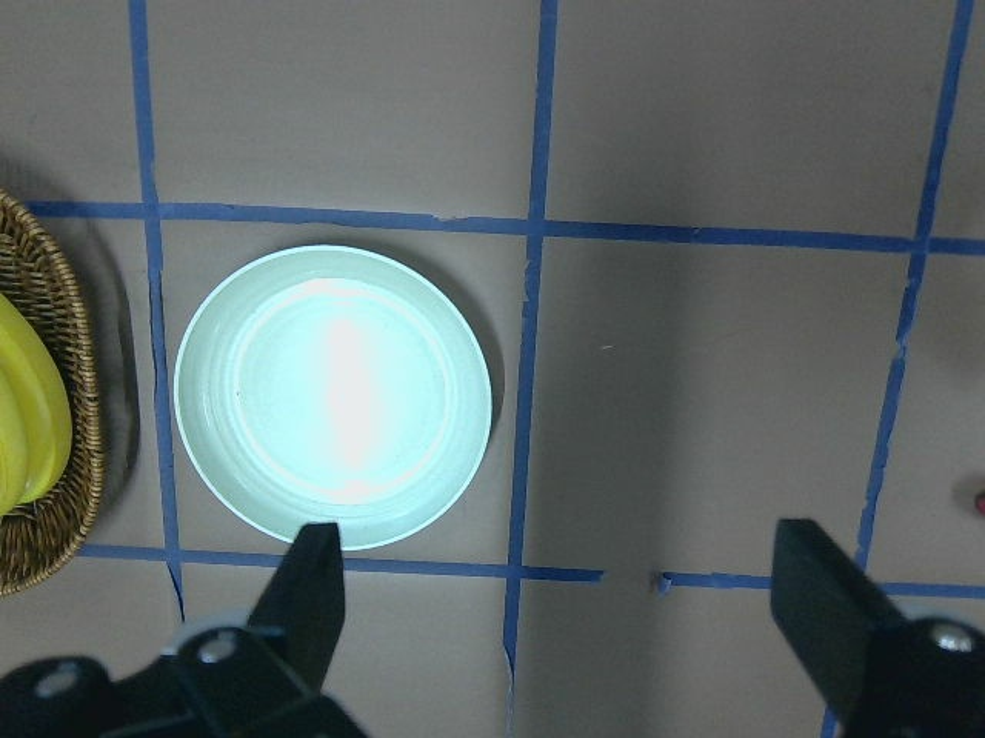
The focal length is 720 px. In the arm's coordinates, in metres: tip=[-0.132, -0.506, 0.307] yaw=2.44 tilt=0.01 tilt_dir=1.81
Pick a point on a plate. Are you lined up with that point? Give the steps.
Plate: pixel (333, 398)
Spot straight below the gripper: (530, 325)
Gap right in the picture ~ -0.128 m
Gap up in the picture ~ -0.045 m
Picture right, in the arm's axes = (cos(yaw), sin(yaw)) = (cos(2.44), sin(2.44)) = (-0.764, 0.645)
Picture up, in the arm's axes = (-sin(yaw), cos(yaw)) = (-0.645, -0.764)
Move = gap right * picture right + gap up * picture up = -0.128 * (-0.764, 0.645) + (-0.045) * (-0.645, -0.764) = (0.127, -0.048) m
Goal = tip + move = (-0.132, -0.506) + (0.127, -0.048) = (-0.005, -0.554) m
Distance to move = sqrt(0.127**2 + (-0.048)**2) = 0.136 m
Lined up (within 0.02 m)? 0.136 >= 0.02, so no
